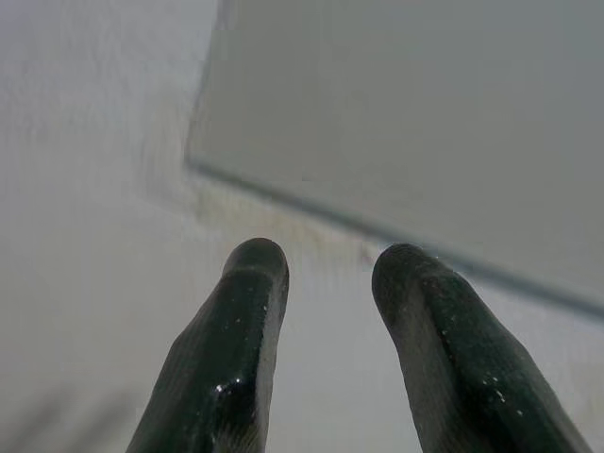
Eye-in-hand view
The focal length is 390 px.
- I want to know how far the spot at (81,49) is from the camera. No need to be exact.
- Looks like 16 cm.
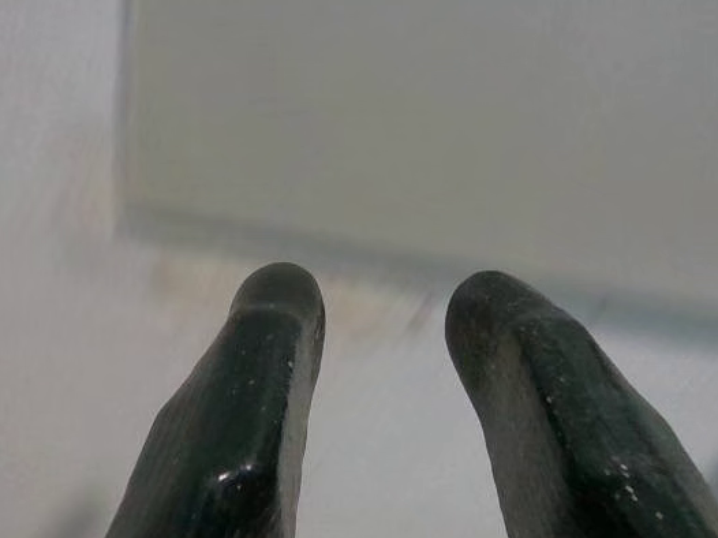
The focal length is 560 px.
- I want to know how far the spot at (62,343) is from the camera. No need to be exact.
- Looks like 17 cm.
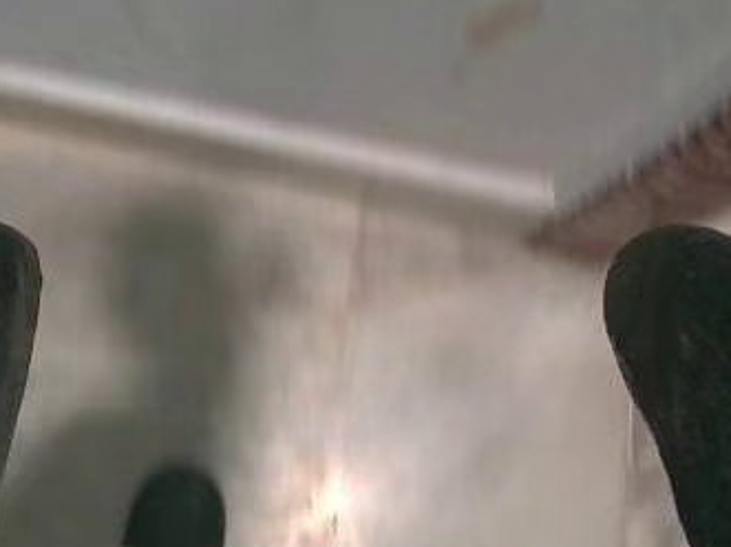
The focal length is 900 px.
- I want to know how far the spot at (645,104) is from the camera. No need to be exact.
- Looks like 40 cm.
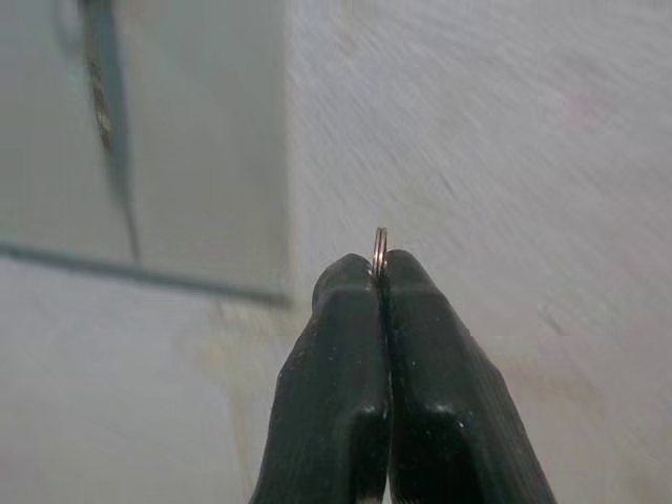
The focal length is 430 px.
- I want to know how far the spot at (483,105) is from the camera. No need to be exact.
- Looks like 13 cm.
